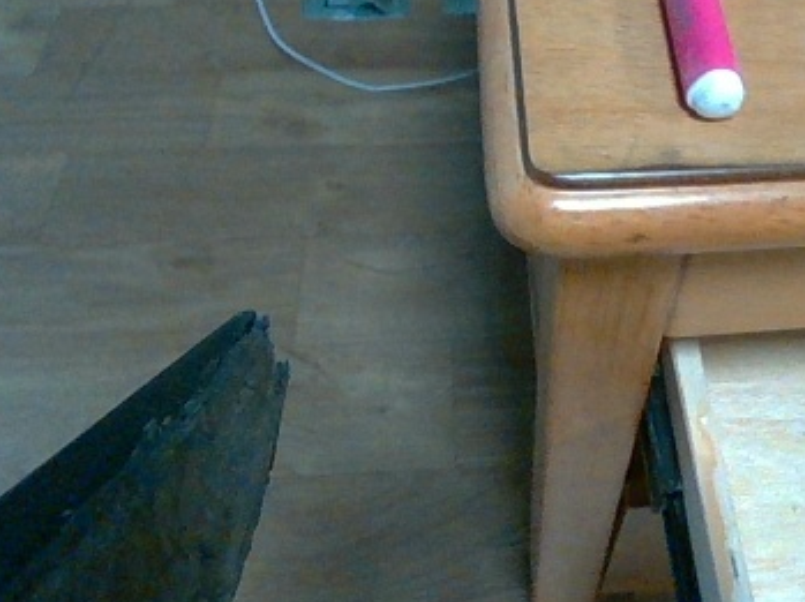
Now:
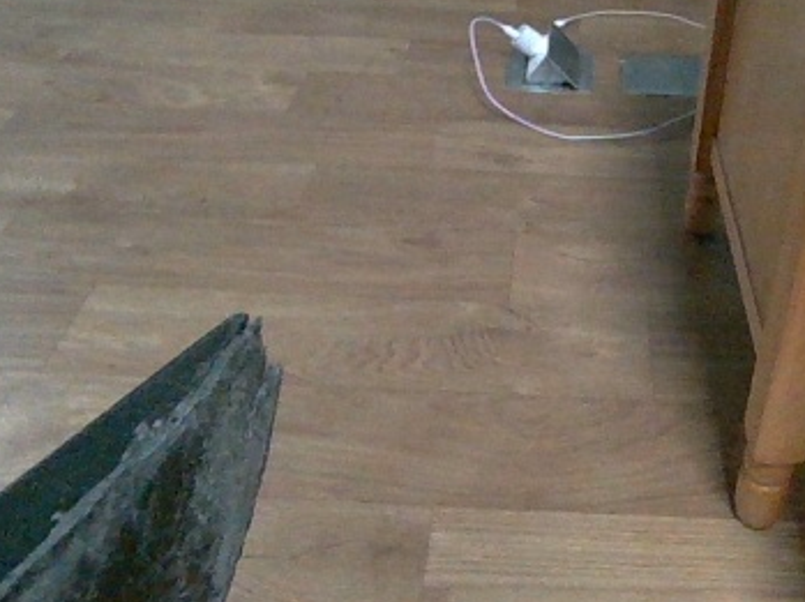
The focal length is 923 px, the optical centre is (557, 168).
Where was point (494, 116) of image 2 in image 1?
[287, 63]
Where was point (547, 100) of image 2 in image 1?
[353, 31]
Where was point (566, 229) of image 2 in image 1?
[365, 225]
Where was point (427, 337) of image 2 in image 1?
hidden
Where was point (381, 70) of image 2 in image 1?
[152, 0]
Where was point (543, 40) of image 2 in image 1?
out of view
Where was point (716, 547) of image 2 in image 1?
out of view
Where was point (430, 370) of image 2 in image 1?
hidden
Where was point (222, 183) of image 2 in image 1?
out of view
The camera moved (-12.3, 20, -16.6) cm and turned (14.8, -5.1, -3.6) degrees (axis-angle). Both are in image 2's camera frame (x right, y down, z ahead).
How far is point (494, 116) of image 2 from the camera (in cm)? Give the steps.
In image 1: (287, 63)
Lens distortion: small
Corrected for the turn = (287, 63) rotated by (-14.8, 5.1, 3.6) degrees = (374, 289)
Parallax in y = 289 - 116 = 173 px
Pixels from centre = 289 - 168 = 121 px
Depth = (focal length × move down - pixels from centre × move ahead) / parallax = (923 × 20 - 121 × (-16.6)) / 173 = (18460 - (-2008.6)) / 173 = 20468.6 / 173 = 118.3 cm
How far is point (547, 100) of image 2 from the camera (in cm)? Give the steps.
In image 1: (353, 31)
Lens distortion: small
Corrected for the turn = (353, 31) rotated by (-14.8, 5.1, 3.6) degrees = (440, 261)
Parallax in y = 261 - 100 = 161 px
Pixels from centre = 261 - 168 = 93 px
Depth = (focal length × move down - pixels from centre × move ahead) / parallax = (923 × 20 - 93 × (-16.6)) / 161 = (18460 - (-1543.8)) / 161 = 20003.8 / 161 = 124.2 cm
